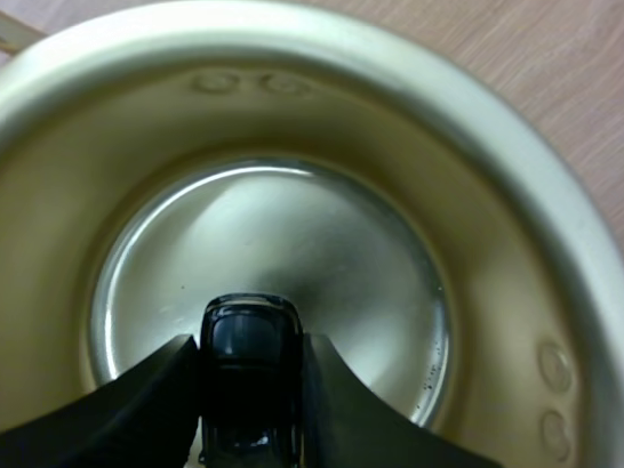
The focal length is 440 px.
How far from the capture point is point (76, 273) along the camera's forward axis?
0.142m

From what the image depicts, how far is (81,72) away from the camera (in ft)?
0.276

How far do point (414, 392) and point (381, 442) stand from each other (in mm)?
93

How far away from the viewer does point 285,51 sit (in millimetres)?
79

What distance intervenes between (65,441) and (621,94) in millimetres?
174

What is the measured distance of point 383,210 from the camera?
146mm

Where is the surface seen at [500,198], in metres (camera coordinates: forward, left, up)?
(0.081, -0.034, 0.007)

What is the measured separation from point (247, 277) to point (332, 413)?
85mm

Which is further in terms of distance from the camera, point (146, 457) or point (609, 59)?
point (609, 59)

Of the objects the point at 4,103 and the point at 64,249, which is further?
the point at 64,249

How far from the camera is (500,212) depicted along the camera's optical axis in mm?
84

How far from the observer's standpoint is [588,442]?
8.1 cm

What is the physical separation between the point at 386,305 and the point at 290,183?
52 millimetres

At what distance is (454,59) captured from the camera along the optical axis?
0.481 ft

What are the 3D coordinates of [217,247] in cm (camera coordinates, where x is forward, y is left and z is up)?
(15.2, 3.2, -0.5)

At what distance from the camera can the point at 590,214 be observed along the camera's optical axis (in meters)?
0.076

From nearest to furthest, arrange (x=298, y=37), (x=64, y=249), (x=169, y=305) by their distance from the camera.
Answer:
(x=298, y=37)
(x=64, y=249)
(x=169, y=305)

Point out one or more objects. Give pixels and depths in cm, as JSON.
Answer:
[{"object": "car", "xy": [252, 393], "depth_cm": 11.0}]
